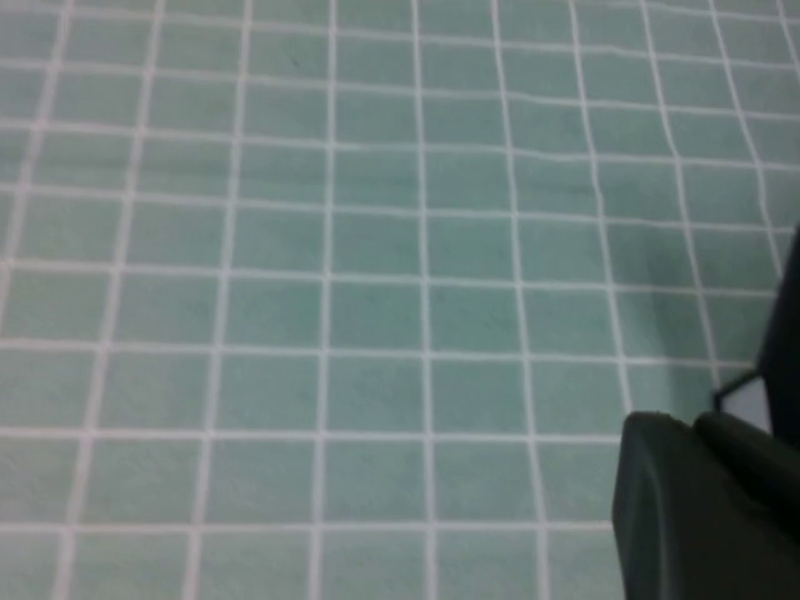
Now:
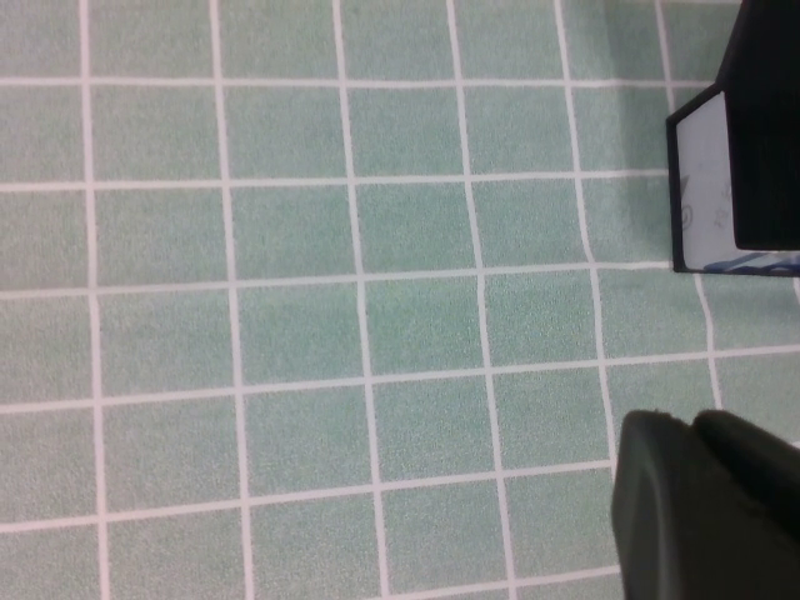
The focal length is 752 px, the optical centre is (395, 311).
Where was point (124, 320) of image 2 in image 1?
[226, 560]
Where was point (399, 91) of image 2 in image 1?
[474, 362]
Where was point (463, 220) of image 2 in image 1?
[530, 478]
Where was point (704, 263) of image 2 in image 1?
hidden
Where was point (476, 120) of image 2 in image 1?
[542, 389]
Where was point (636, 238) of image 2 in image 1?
hidden
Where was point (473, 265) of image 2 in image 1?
[540, 522]
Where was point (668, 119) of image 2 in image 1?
[715, 394]
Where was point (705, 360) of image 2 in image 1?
out of view
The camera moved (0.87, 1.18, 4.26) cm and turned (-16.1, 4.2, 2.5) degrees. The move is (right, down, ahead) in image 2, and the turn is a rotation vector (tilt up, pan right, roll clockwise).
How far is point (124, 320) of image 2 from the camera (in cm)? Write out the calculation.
Same point in image 1: (226, 560)
Lens distortion: small
With the camera's turn undone = (226, 560) rotated by (16.1, -4.2, -2.5) degrees = (183, 351)
Shift in x = 183 - 124 = 59 px
Pixels from centre = 183 - 395 = -212 px
Depth = (focal length · move right - pixels from centre · move ahead) / shift = (752 · 0.87 - (-212) · 4.26) / 59 = (654.24 - (-903.12)) / 59 = 1557.36 / 59 = 26.4 cm
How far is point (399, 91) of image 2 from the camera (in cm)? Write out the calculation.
Same point in image 1: (474, 362)
Lens distortion: small
With the camera's turn undone = (474, 362) rotated by (16.1, -4.2, -2.5) degrees = (417, 146)
Shift in y = 146 - 91 = 55 px
Pixels from centre = 146 - 311 = -165 px
Depth = (focal length · move down - pixels from centre · move ahead) / shift = (752 · 1.18 - (-165) · 4.26) / 55 = (887.36 - (-702.9)) / 55 = 1590.26 / 55 = 28.9 cm
